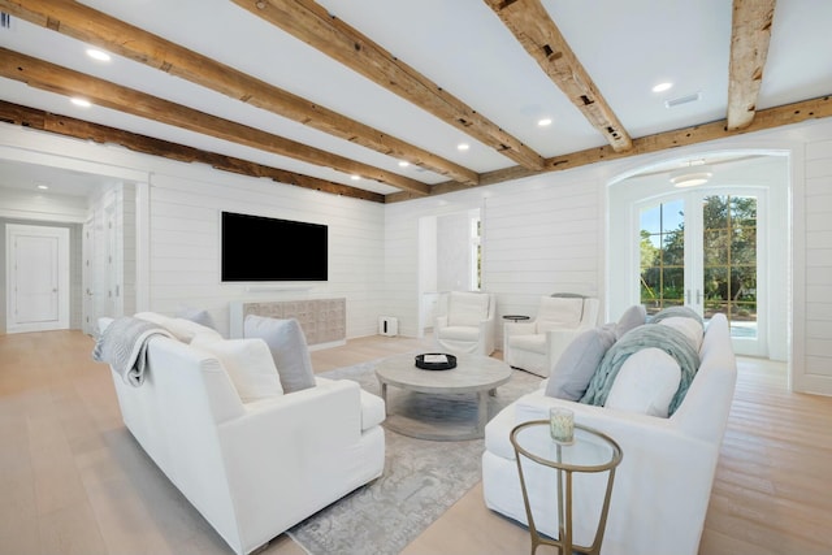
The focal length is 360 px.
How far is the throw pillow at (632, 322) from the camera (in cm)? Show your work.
Edge pixels: (614, 330), (646, 311)
Actual size ≈ 24.8 cm
Size in the image = √((646 − 614)² + (330 − 311)²) = 37 px
Depth = focal length × actual size ÷ size in the image = 360 × 24.8 ÷ 37 = 241.3 cm
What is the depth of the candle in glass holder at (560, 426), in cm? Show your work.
Edge pixels: (562, 407), (562, 444)
Actual size ≈ 12.8 cm
Size in the image = 444 − 407 = 37 px
Depth = focal length × actual size ÷ size in the image = 360 × 12.8 ÷ 37 = 124.5 cm
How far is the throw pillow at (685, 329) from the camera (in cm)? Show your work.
Edge pixels: (659, 321), (700, 349)
Actual size ≈ 29.8 cm
Size in the image = √((700 − 659)² + (349 − 321)²) = 50 px
Depth = focal length × actual size ÷ size in the image = 360 × 29.8 ÷ 50 = 214.6 cm
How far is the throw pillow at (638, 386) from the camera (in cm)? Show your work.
Edge pixels: (655, 347), (632, 413)
Actual size ≈ 28.4 cm
Size in the image = √((655 − 632)² + (413 − 347)²) = 70 px
Depth = focal length × actual size ÷ size in the image = 360 × 28.4 ÷ 70 = 146.1 cm
